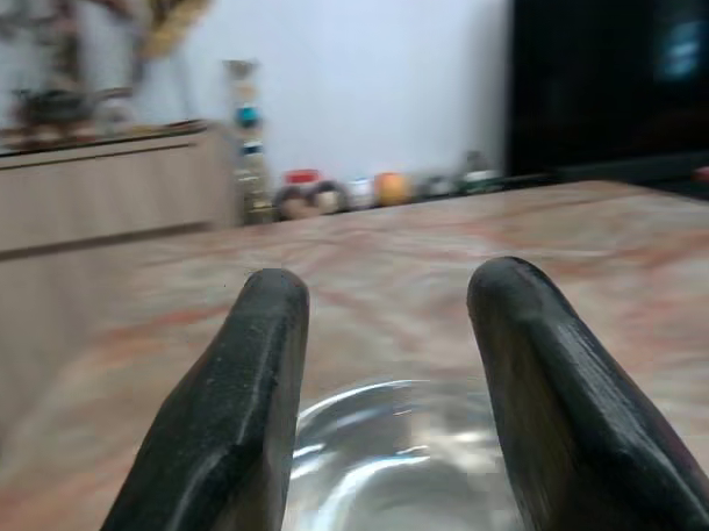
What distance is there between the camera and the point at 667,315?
412mm

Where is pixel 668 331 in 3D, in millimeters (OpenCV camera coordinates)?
(262, 55, 387)

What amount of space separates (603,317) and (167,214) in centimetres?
75.7

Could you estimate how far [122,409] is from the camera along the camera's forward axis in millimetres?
360

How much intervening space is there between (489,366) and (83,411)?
36.5 cm

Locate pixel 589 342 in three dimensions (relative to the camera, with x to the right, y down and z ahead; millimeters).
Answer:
(35, 11, 69)

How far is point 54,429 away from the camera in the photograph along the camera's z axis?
345 millimetres

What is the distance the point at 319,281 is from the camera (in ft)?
1.829

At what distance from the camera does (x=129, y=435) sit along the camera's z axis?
0.330 metres

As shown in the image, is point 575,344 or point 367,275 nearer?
point 575,344

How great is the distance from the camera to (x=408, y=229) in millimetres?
779

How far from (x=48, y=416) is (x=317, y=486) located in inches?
9.93

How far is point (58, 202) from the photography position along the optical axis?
85.0 centimetres

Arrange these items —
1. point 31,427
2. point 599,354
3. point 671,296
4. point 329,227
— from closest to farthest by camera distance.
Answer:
1. point 599,354
2. point 31,427
3. point 671,296
4. point 329,227

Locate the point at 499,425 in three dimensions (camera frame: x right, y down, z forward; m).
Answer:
(0.029, 0.032, 0.094)

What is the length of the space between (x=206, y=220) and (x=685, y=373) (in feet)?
2.605

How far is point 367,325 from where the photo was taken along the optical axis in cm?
44.4

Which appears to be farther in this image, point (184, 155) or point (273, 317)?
point (184, 155)

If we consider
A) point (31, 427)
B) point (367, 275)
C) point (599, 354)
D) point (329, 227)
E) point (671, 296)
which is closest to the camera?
point (599, 354)

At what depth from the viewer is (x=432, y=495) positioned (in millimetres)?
244

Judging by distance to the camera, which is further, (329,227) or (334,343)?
(329,227)

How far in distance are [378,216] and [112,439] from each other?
1.991 ft

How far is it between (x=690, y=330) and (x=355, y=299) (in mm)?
302
